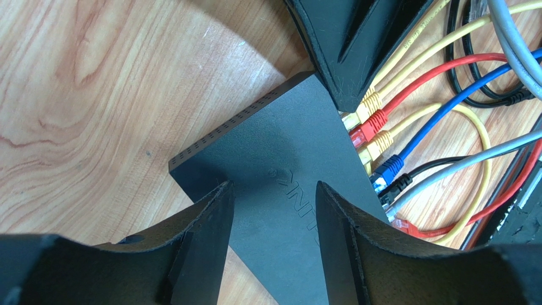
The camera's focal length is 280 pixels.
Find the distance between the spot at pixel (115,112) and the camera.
14.7 cm
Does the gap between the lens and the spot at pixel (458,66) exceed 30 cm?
no
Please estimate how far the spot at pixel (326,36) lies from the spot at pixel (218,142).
7.6 cm
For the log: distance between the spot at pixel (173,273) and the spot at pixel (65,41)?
13.2 cm
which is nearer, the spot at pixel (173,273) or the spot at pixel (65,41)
the spot at pixel (173,273)
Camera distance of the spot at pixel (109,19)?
13.7 cm
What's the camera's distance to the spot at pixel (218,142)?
14.5 cm
